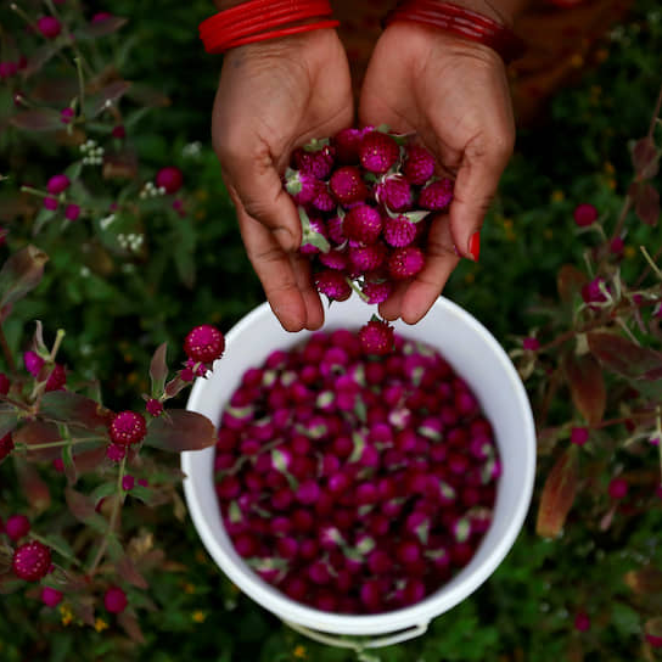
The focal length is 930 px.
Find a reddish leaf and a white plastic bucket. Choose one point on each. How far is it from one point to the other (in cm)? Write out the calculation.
Reddish leaf: pixel (559, 494), depth ≈ 59.6 cm
White plastic bucket: pixel (493, 403), depth ≈ 63.5 cm
Gap across the image ≈ 6.6 cm
Depth gap = 63.5 - 59.6 = 3.9 cm
Straight-line distance = sqrt(gap across the image^2 + depth gap^2) = sqrt(6.6^2 + 3.9^2) = 7.7 cm
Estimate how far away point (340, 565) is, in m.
0.626
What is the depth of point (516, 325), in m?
0.765
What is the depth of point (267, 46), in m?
0.601
